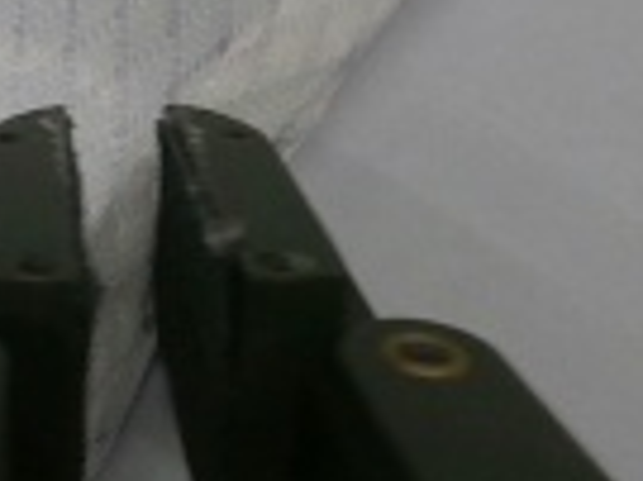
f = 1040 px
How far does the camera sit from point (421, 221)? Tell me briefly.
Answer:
Somewhere near 4.8 inches.
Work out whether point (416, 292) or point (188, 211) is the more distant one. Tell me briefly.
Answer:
Point (416, 292) is the more distant one.
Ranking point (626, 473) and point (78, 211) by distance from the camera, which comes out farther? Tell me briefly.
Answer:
Point (626, 473) is further.
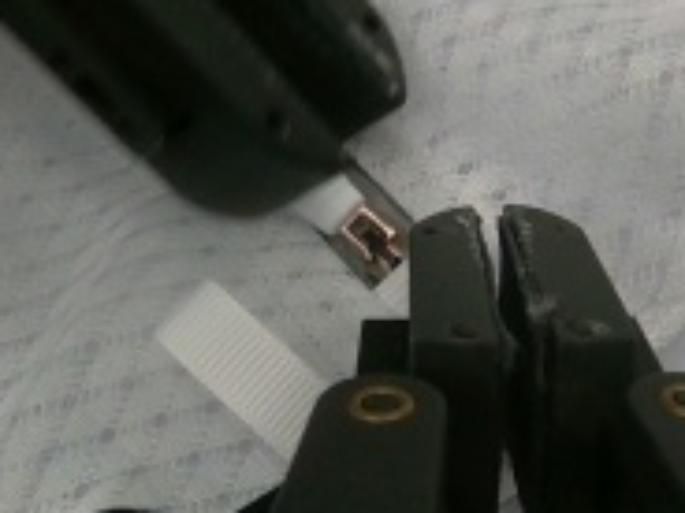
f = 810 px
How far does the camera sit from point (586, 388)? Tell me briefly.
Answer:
Somewhere near 2.7 inches.
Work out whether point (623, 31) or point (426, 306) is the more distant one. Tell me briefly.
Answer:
Point (623, 31) is the more distant one.
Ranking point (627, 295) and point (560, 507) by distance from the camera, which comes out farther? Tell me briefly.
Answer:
Point (627, 295) is further.
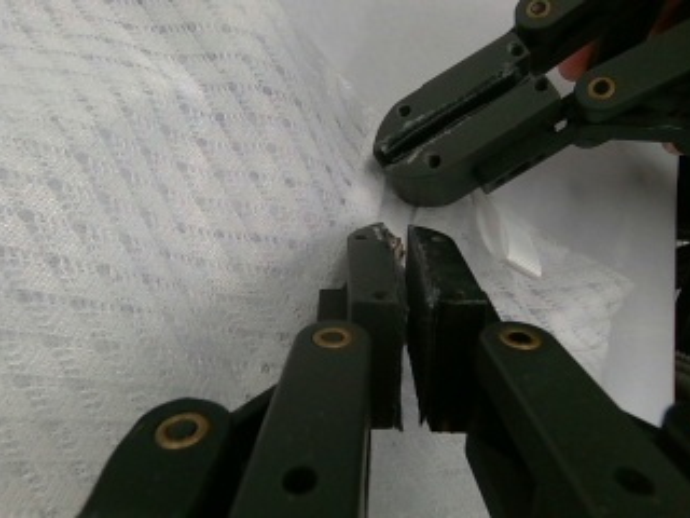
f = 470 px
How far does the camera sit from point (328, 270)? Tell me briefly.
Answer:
Somewhere near 4.3 inches.
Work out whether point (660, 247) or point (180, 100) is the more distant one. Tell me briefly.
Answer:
Point (660, 247) is the more distant one.
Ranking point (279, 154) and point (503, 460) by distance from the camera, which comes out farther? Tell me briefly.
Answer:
Point (279, 154) is further.
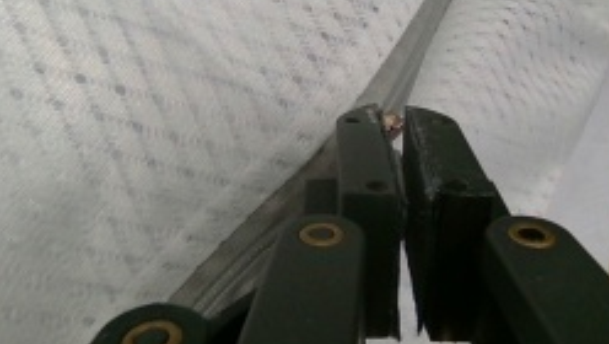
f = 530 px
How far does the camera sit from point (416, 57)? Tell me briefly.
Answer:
Somewhere near 6.3 inches.
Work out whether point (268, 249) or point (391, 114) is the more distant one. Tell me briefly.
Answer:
Point (391, 114) is the more distant one.
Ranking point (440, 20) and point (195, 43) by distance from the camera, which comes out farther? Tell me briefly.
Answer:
Point (440, 20) is further.
